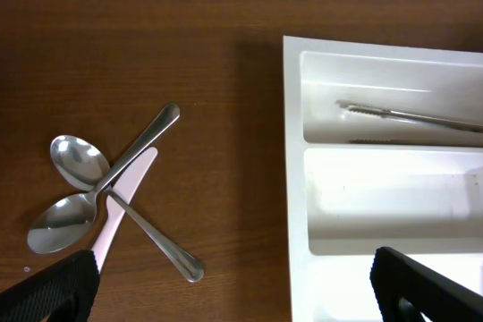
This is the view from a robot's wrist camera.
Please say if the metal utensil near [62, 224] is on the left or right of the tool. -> Left.
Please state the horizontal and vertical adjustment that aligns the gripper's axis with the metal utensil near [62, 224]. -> 160 millimetres to the left, then 96 millimetres down.
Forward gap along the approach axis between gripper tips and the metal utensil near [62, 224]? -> Approx. 141 millimetres.
